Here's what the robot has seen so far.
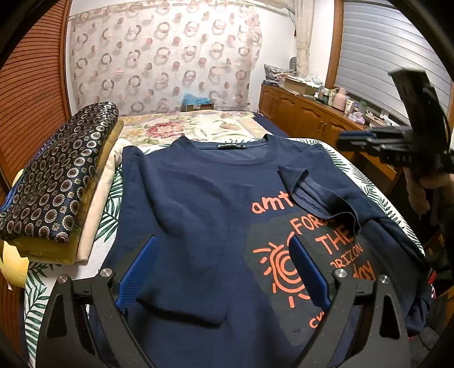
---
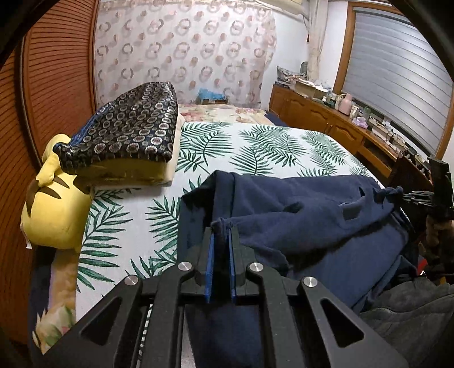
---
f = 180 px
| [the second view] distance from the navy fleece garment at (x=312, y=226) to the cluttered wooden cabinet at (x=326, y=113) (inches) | 68 |
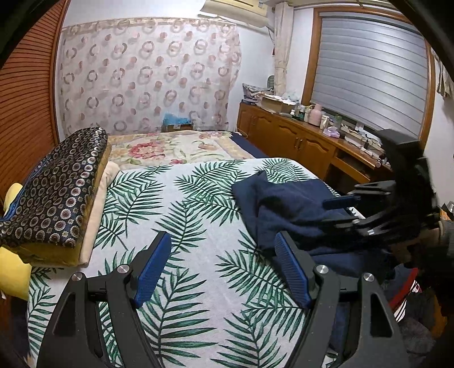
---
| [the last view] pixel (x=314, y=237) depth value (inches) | 8 |
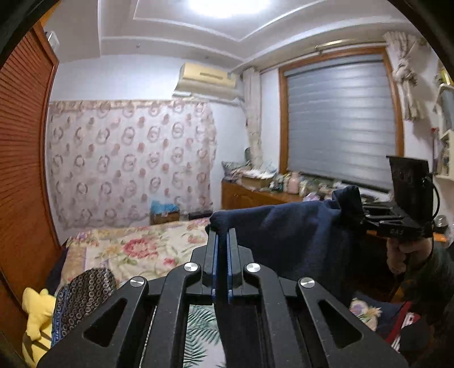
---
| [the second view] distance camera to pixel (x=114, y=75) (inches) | 55 |
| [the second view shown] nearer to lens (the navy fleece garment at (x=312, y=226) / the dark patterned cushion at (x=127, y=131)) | navy fleece garment |
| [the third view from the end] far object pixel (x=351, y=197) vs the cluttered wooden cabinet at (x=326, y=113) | cluttered wooden cabinet at (x=326, y=113) |
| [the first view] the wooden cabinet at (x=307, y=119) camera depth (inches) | 58 |
